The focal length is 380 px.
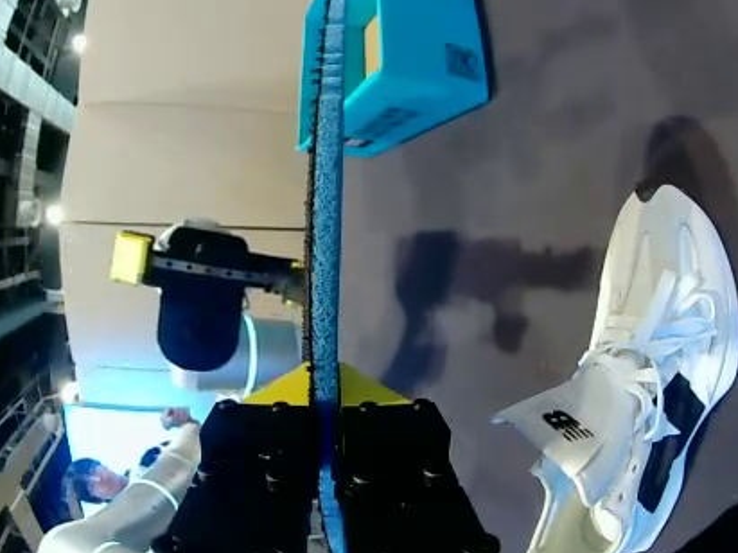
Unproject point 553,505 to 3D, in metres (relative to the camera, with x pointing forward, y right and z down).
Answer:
(0.208, 0.133, 0.165)

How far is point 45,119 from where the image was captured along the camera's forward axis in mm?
3355

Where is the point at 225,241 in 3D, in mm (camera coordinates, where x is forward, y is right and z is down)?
(279, -112, -26)

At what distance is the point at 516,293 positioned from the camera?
0.374m

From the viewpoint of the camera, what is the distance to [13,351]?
340.8 centimetres

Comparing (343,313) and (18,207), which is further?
(18,207)

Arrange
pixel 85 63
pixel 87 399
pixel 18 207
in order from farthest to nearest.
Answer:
pixel 18 207 → pixel 87 399 → pixel 85 63

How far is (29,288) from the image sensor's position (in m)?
3.856

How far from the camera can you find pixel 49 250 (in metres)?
4.034

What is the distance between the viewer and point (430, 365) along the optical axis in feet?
1.731

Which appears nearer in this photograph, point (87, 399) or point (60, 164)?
point (87, 399)

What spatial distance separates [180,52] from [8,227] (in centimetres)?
432.9

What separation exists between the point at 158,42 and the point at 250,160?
83.0cm

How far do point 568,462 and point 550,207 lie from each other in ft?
0.855

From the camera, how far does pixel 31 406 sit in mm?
3773

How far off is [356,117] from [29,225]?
219.49 inches

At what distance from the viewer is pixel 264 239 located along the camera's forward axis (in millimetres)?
1861

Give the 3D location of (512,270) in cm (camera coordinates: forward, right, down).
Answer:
(37.9, 15.2, -0.3)

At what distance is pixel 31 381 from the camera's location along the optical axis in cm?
381.0

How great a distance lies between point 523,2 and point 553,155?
6.98 inches

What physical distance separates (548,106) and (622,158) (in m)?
0.100

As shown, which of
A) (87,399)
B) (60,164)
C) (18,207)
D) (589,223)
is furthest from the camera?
(60,164)

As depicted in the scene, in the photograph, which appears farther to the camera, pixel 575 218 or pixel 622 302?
pixel 575 218
